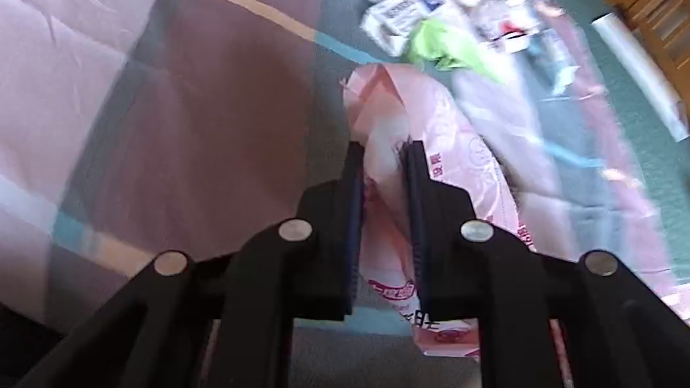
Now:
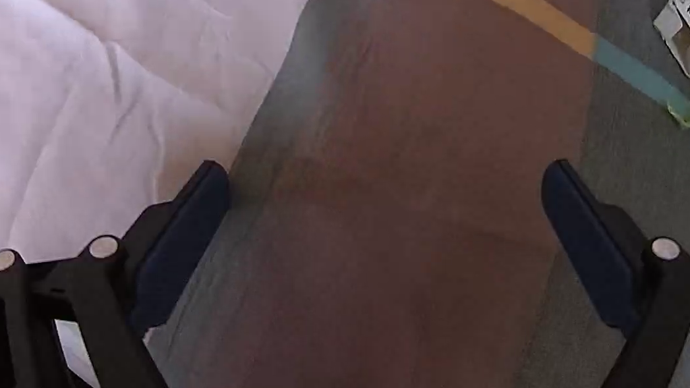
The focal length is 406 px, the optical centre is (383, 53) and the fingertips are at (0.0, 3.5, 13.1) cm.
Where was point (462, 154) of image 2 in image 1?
[242, 81]
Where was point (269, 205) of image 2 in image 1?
[139, 98]
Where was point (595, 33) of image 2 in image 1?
[316, 30]
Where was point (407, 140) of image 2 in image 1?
[210, 72]
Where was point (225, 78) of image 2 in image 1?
[115, 38]
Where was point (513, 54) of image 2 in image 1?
[264, 36]
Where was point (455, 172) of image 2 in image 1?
[238, 88]
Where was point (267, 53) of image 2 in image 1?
[135, 27]
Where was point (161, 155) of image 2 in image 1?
[81, 75]
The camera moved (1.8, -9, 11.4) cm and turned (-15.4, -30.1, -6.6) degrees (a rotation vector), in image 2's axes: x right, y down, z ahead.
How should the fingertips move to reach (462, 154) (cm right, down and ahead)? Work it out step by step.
Match in image 1: (242, 81)
Lens distortion: small
With the camera's turn undone = (242, 81) rotated by (15.4, 30.1, 6.6) degrees = (466, -34)
Disparity in y = -34 - 154 = -188 px
Pixels from centre = -34 - 53 = -87 px
Depth = (focal length * move down - pixels from centre * move ahead) / disparity = (406 * (-9) - (-87) * 11.4) / (-188) = (-3654 - (-991.8)) / (-188) = -2662.2 / (-188) = 14.2 cm
Right of the camera ~ 2.9 cm
Down from the camera ~ 3.7 cm
From the fingertips = (right, down, depth) - fingertips = (2.9, 3.7, 14.2) - (0.0, 3.5, 13.1) = (2.9, 0.2, 1.1) cm
Between the fingers? maybe
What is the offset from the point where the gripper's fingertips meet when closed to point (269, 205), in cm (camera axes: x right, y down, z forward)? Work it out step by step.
Match in image 1: (139, 98)
Lens distortion: significant, but it mostly cancels in the depth
With the camera's turn undone = (139, 98) rotated by (15.4, 30.1, 6.6) degrees = (379, -26)
Disparity in y = -26 - 205 = -231 px
Pixels from centre = -26 - 53 = -79 px
Depth = (focal length * move down - pixels from centre * move ahead) / disparity = (406 * (-9) - (-79) * 11.4) / (-231) = (-3654 - (-900.6)) / (-231) = -2753.4 / (-231) = 11.9 cm
Right of the camera ~ -3.6 cm
Down from the camera ~ 4.9 cm
From the fingertips = (right, down, depth) - fingertips = (-3.6, 4.9, 11.9) - (0.0, 3.5, 13.1) = (-3.6, 1.4, -1.2) cm
Between the fingers? maybe
